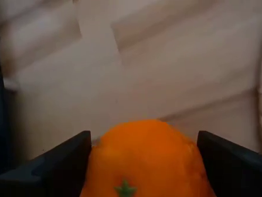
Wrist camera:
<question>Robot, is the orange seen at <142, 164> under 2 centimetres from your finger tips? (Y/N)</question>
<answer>N</answer>
